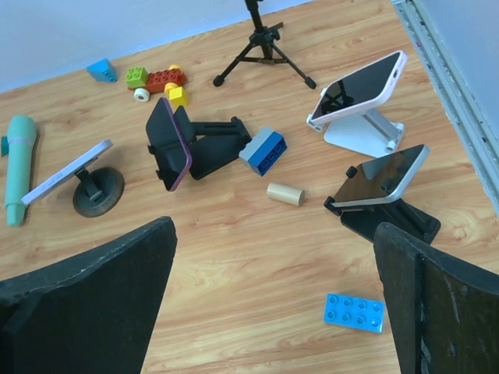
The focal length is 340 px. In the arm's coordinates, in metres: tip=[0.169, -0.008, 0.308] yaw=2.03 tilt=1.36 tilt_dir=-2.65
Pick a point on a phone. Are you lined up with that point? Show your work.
Phone: at (362, 89)
Spot straight below the gripper: (326, 306)
Error right in the image ≈ 0.064 m
Error up in the image ≈ 0.240 m
Image right, in the arm's axes = (cos(yaw), sin(yaw)) = (cos(2.03), sin(2.03)) = (-0.443, 0.896)
Image up, in the arm's axes = (-sin(yaw), cos(yaw)) = (-0.896, -0.443)
Move = error right · image right + error up · image up = 0.064 · (-0.443, 0.896) + 0.240 · (-0.896, -0.443) = (-0.243, -0.049) m
Goal = tip + move = (0.169, -0.008) + (-0.243, -0.049) = (-0.074, -0.057) m
Distance to move = √((-0.243)² + (-0.049)²) = 0.248 m
Lined up (within 0.02 m)? 0.248 ≥ 0.02, so no
